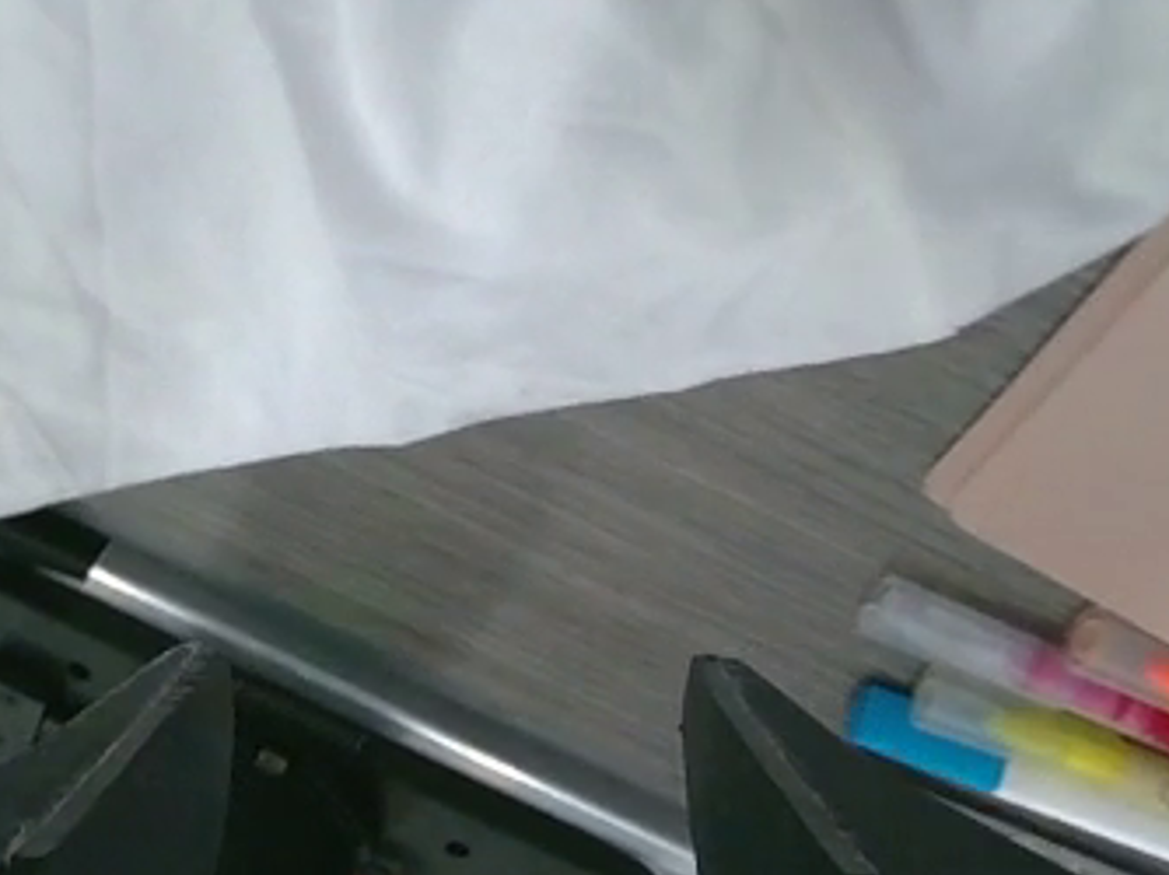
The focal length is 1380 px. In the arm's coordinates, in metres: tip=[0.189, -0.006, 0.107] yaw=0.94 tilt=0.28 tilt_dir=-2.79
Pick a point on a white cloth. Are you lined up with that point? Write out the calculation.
White cloth: pixel (243, 64)
Going straight down, the gripper lands at: (603, 237)
Error right in the picture ~ -0.059 m
Error up in the picture ~ 0.023 m
Picture right, in the arm's axes = (cos(yaw), sin(yaw)) = (cos(0.94), sin(0.94)) = (0.590, 0.808)
Picture up, in the arm's axes = (-sin(yaw), cos(yaw)) = (-0.808, 0.590)
Move = error right * picture right + error up * picture up = -0.059 * (0.590, 0.808) + 0.023 * (-0.808, 0.590) = (-0.053, -0.034) m
Goal = tip + move = (0.189, -0.006) + (-0.053, -0.034) = (0.136, -0.040) m
Length of the move = sqrt((-0.053)**2 + (-0.034)**2) = 0.063 m
Lined up (within 0.02 m)? 0.063 >= 0.02, so no
